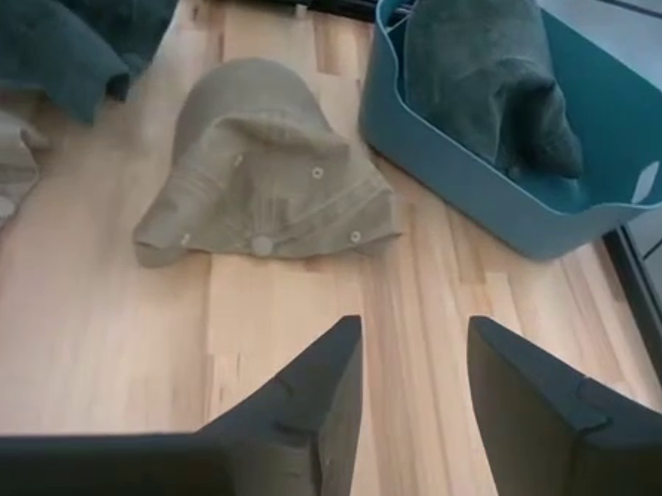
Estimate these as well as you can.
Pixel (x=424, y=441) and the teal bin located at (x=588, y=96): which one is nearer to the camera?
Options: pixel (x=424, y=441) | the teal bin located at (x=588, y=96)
pixel (x=424, y=441)

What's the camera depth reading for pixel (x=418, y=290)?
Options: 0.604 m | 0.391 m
0.391 m

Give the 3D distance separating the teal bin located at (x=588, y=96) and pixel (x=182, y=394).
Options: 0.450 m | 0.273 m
0.450 m

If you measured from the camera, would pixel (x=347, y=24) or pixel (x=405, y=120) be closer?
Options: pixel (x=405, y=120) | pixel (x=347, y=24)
pixel (x=405, y=120)

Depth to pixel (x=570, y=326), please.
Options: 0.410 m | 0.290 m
0.410 m

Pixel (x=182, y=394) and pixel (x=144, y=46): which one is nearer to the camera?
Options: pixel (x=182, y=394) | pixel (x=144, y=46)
pixel (x=182, y=394)

